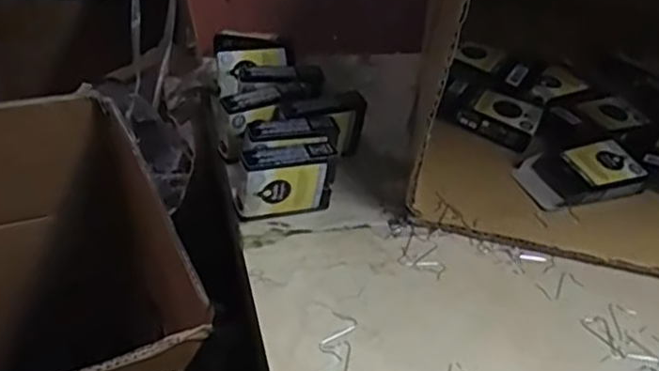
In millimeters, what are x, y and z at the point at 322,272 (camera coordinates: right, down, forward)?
(-5, 63, 482)

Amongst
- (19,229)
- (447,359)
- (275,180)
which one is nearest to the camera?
(447,359)

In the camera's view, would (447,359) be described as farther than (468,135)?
No

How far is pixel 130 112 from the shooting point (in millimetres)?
958

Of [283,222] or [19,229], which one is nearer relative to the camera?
[283,222]

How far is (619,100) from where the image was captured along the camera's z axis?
65.2 cm

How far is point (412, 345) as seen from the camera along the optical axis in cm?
44.8

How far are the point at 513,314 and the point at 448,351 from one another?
6.1 cm

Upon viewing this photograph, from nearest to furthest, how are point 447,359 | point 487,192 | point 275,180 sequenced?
point 447,359 → point 275,180 → point 487,192

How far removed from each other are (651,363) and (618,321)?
3.5cm

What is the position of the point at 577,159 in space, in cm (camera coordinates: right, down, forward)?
(20.6, -2.2, 57.3)

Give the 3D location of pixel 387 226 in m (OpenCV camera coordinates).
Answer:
(0.045, 0.032, 0.529)

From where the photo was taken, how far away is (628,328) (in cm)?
48.6

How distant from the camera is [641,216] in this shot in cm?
56.0

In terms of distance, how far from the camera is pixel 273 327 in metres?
0.443

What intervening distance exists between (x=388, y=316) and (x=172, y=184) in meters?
0.543

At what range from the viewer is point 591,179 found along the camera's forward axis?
22.00 inches

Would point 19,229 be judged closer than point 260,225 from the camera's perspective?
No

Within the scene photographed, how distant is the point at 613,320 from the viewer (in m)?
0.489

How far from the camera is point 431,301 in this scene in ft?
1.579

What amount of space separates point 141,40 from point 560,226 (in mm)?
746

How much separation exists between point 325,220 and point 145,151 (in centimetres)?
56.5

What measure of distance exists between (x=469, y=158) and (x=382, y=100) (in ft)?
0.325
